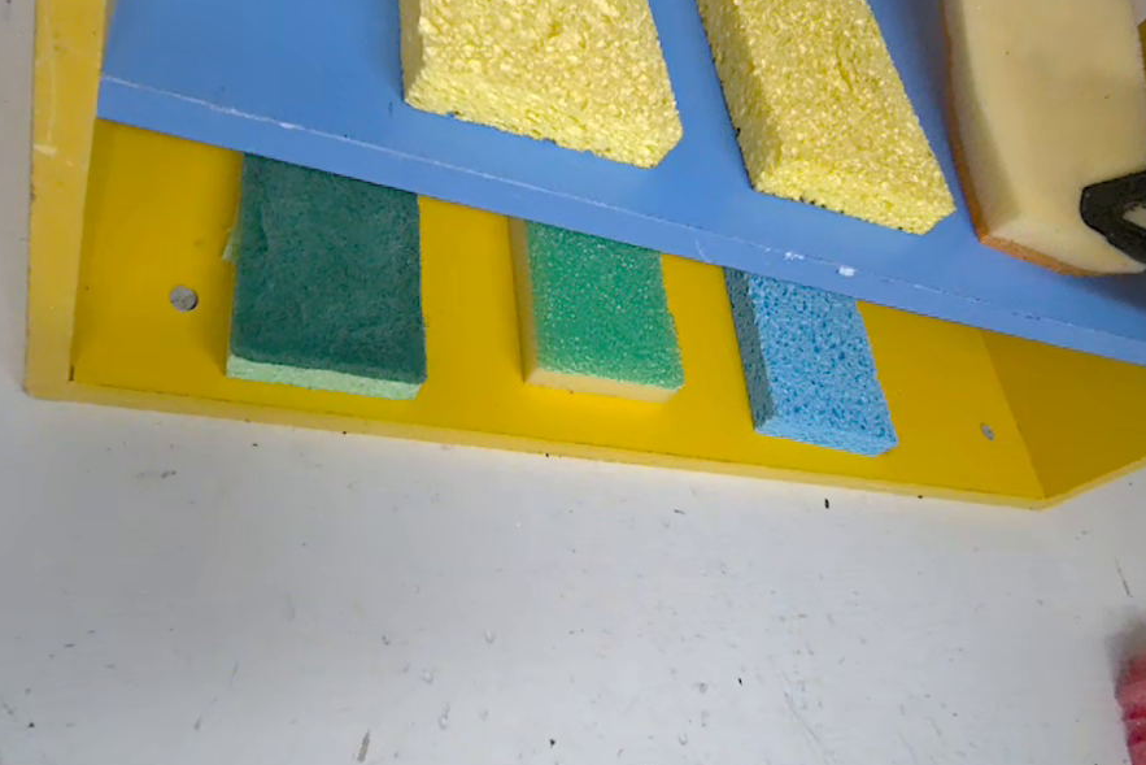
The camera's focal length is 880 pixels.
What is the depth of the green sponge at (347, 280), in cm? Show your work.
Real span ≈ 6.7 cm
Opposite edges: (237, 266), (419, 290)
Apparent span = sqrt((419 - 237)^2 + (290 - 266)^2) = 184 px
Distance from the camera = focal length * real span / apparent span = 880 * 6.7 / 184 = 32.0 cm
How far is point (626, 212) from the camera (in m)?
0.239
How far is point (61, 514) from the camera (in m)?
0.273
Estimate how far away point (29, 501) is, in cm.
27.1
